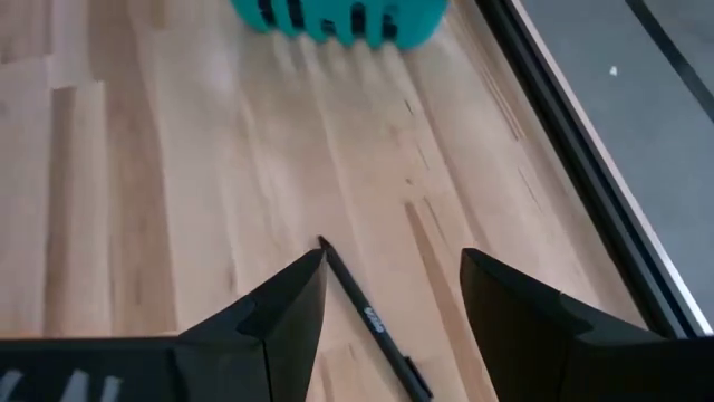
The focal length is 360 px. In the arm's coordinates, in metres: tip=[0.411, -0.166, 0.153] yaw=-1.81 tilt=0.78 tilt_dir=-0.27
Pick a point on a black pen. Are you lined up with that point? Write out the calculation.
Black pen: at (413, 381)
Where the gripper would land if lowered vertically: (372, 319)
Offset right in the image ≈ 0.027 m
Offset up in the image ≈ -0.039 m
Image right, in the arm's axes = (cos(yaw), sin(yaw)) = (cos(-1.81), sin(-1.81)) = (-0.237, -0.972)
Image up, in the arm's axes = (-sin(yaw), cos(yaw)) = (0.972, -0.237)
Move = offset right * image right + offset up * image up = 0.027 * (-0.237, -0.972) + (-0.039) * (0.972, -0.237) = (-0.044, -0.017) m
Goal = tip + move = (0.411, -0.166) + (-0.044, -0.017) = (0.367, -0.183) m
Distance to move = sqrt((-0.044)^2 + (-0.017)^2) = 0.047 m
Lined up (within 0.02 m)? 0.047 >= 0.02, so no
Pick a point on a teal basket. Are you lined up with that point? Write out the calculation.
Teal basket: at (399, 21)
Where the gripper would land if lowered vertically: (372, 319)
Offset right in the image ≈ 0.024 m
Offset up in the image ≈ 0.232 m
Image right, in the arm's axes = (cos(yaw), sin(yaw)) = (cos(-1.81), sin(-1.81)) = (-0.237, -0.972)
Image up, in the arm's axes = (-sin(yaw), cos(yaw)) = (0.972, -0.237)
Move = offset right * image right + offset up * image up = 0.024 * (-0.237, -0.972) + 0.232 * (0.972, -0.237) = (0.220, -0.078) m
Goal = tip + move = (0.411, -0.166) + (0.220, -0.078) = (0.631, -0.244) m
Distance to move = sqrt(0.220^2 + (-0.078)^2) = 0.233 m
Lined up (within 0.02 m)? 0.233 >= 0.02, so no
